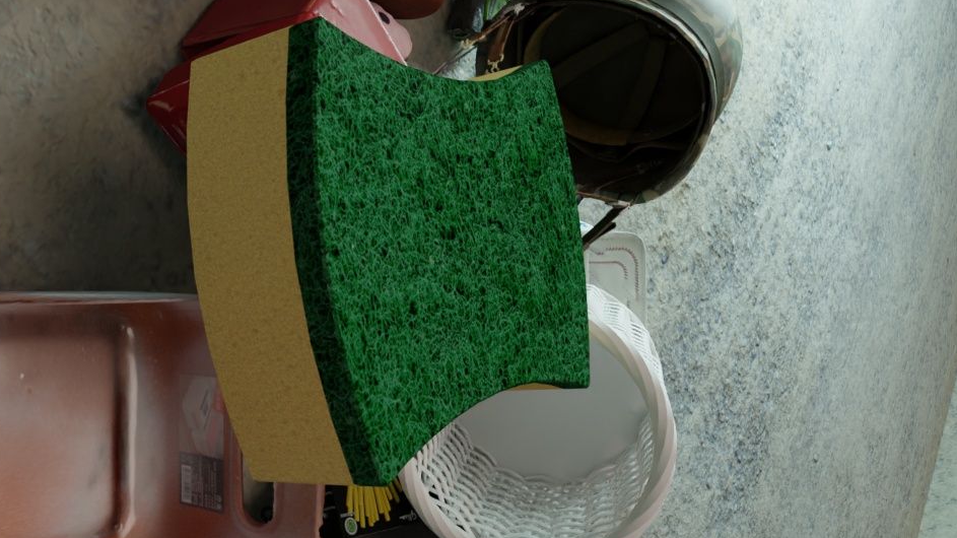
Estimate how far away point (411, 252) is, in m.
0.45
